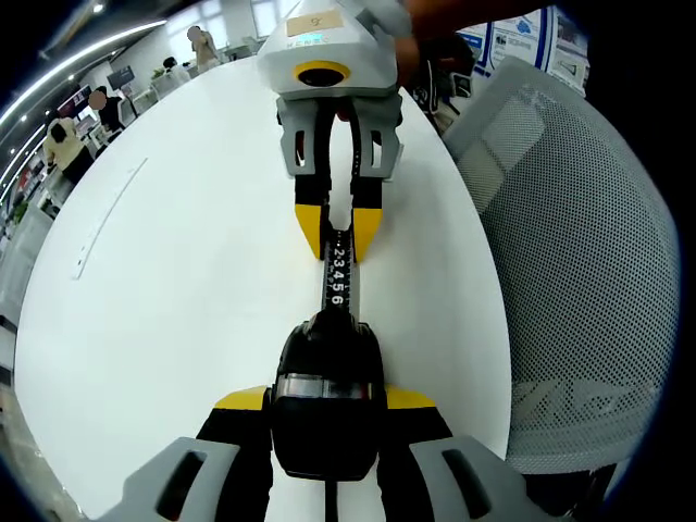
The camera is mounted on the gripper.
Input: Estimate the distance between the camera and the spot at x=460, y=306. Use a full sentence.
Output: The spot at x=460, y=306 sits 17.1 cm from the camera.
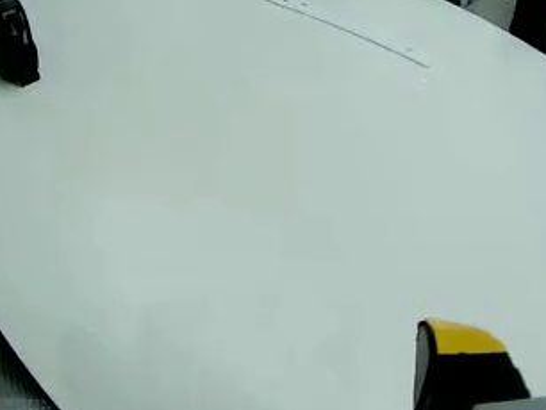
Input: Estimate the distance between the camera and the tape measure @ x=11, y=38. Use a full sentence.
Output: The tape measure @ x=11, y=38 sits 29.1 cm from the camera.
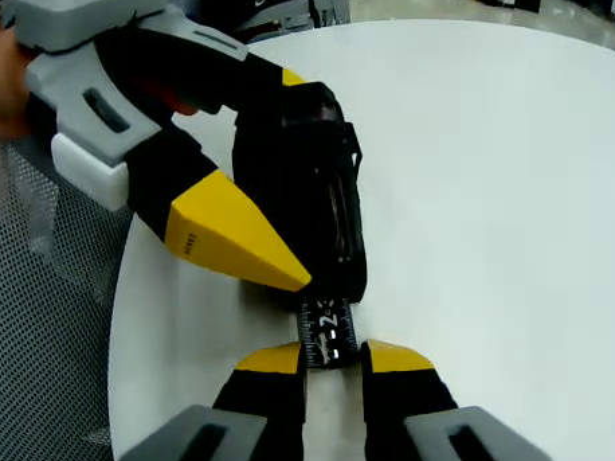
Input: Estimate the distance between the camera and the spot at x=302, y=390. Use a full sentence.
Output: The spot at x=302, y=390 sits 8.2 cm from the camera.
